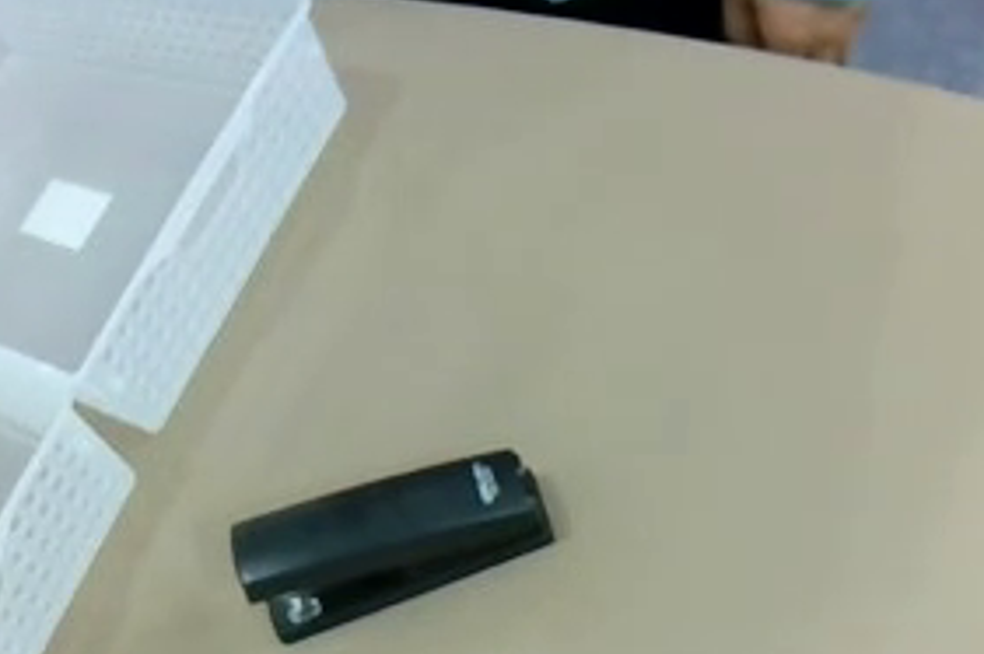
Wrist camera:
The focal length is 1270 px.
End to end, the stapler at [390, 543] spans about 11 centimeters.
